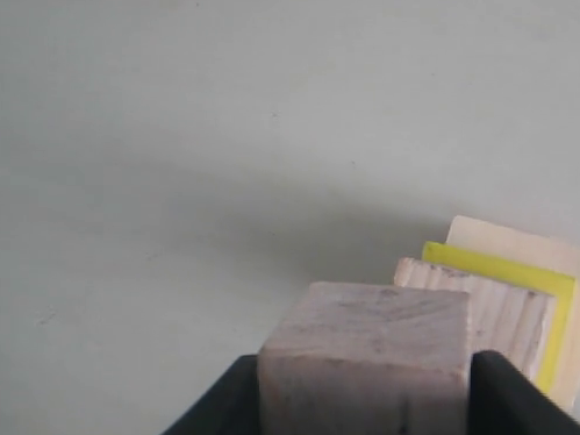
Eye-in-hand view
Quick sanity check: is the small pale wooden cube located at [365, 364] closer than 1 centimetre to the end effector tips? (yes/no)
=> No
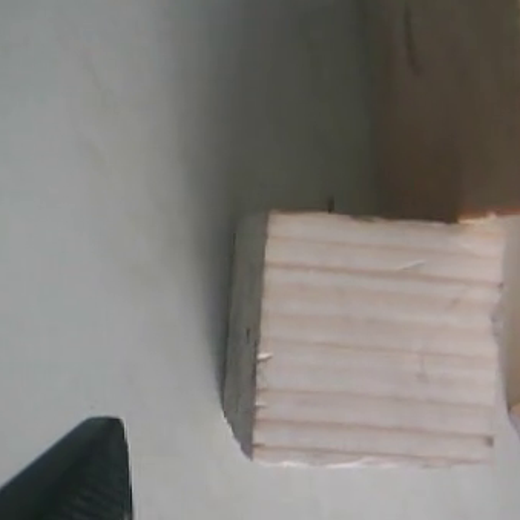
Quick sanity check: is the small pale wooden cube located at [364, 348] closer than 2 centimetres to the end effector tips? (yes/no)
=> No
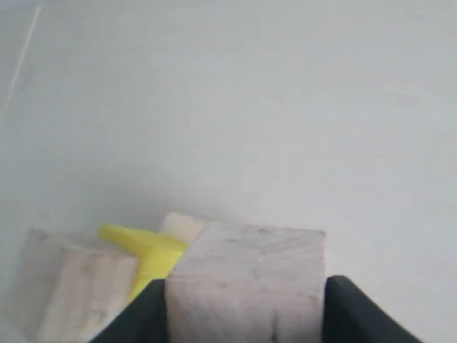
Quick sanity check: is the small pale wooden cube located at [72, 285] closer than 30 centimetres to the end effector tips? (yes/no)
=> Yes
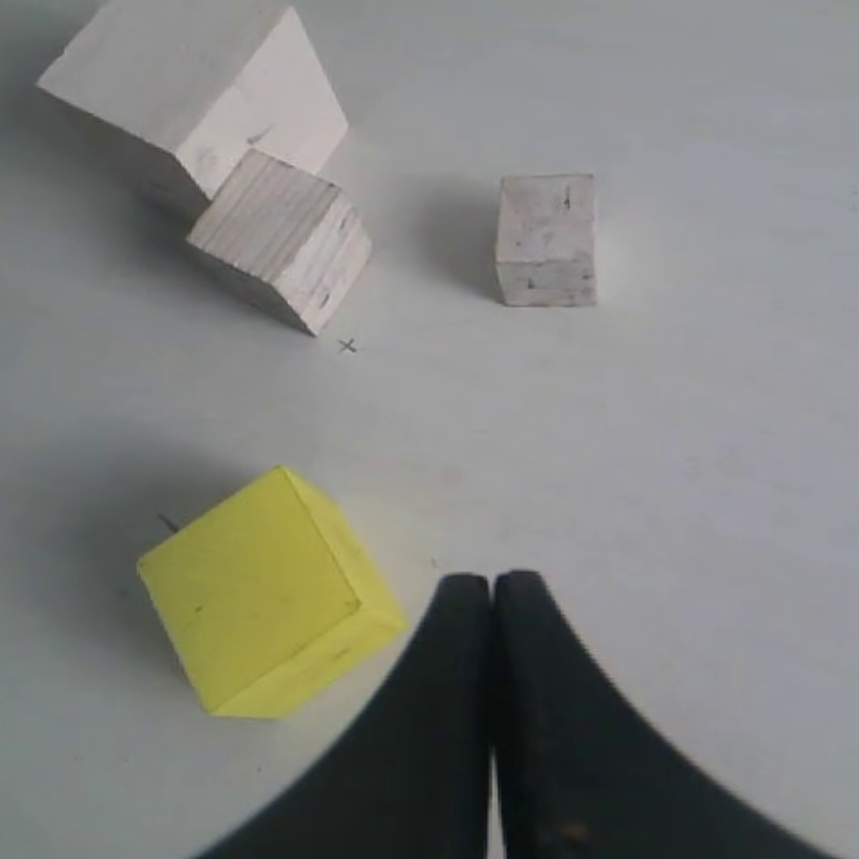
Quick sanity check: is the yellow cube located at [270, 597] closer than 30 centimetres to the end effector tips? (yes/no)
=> Yes
